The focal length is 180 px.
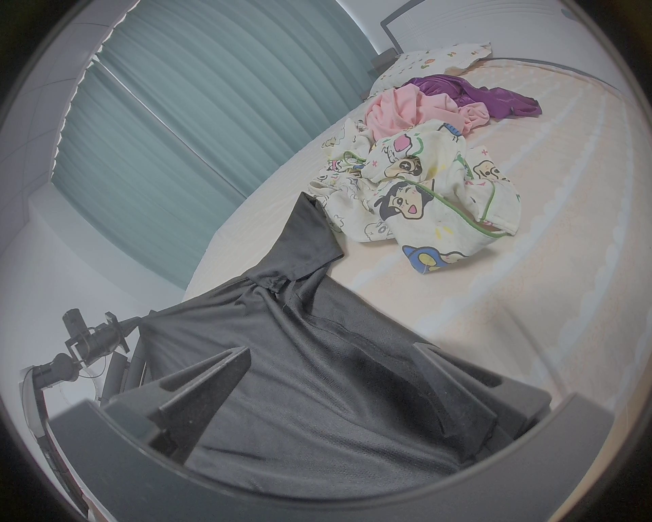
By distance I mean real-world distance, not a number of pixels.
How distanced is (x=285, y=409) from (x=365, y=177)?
0.288 metres

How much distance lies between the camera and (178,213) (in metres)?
1.392

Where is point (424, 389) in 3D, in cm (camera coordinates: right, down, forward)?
(6.7, 8.6, 9.2)

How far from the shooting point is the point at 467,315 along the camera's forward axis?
0.105m

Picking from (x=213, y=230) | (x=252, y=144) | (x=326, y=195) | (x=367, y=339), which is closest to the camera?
(x=367, y=339)

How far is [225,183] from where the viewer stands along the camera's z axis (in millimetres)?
1348

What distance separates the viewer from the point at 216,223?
1.562m

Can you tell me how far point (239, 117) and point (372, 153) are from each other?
149.0 cm

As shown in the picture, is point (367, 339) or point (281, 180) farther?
point (281, 180)

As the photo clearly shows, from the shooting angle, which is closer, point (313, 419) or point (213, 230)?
point (313, 419)

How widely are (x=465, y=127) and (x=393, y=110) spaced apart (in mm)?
132

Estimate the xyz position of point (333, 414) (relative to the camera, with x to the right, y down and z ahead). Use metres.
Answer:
(0.007, 0.126, 0.117)

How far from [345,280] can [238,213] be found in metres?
1.041

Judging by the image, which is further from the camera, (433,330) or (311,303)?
(311,303)

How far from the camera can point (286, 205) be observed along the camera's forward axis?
48.0 centimetres

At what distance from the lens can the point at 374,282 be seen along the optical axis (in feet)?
0.568

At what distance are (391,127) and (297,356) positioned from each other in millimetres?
304

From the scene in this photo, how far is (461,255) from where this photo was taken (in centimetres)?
10.2

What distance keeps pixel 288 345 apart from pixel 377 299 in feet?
0.370

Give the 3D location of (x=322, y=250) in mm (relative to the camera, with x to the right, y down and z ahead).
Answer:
(-3, -12, 208)

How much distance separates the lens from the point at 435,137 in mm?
123

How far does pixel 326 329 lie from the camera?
0.170 meters

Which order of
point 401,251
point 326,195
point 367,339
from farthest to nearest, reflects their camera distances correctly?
point 326,195 → point 401,251 → point 367,339
